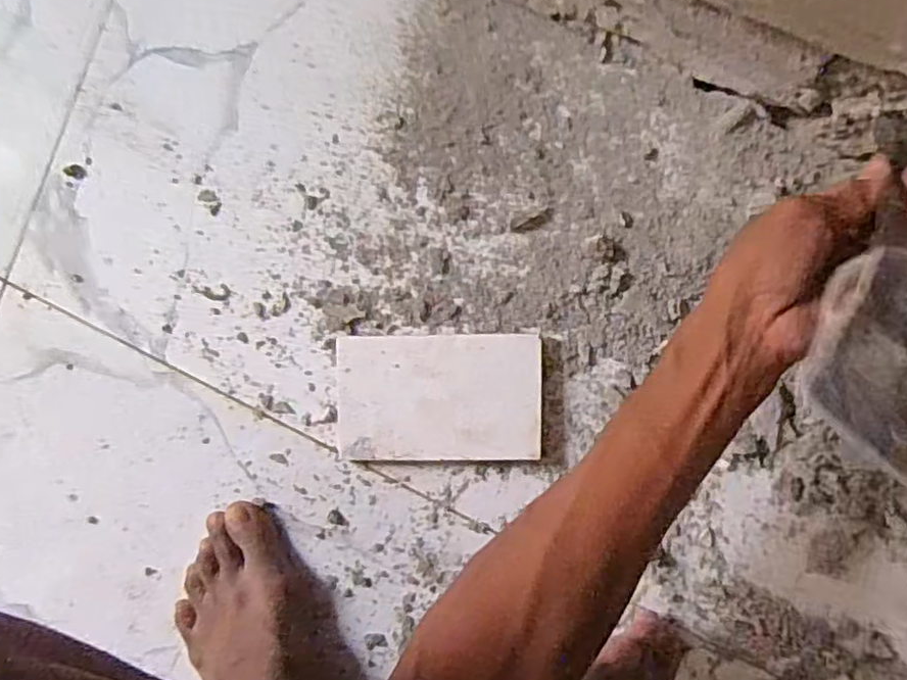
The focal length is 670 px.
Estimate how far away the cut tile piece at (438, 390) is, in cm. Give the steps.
Edges: (335, 398), (542, 398)
Physical size ≈ 14.9 cm
Apparent size = 542 − 335 = 207 px
Depth = focal length × physical size / apparent size = 670 × 14.9 / 207 = 48.2 cm
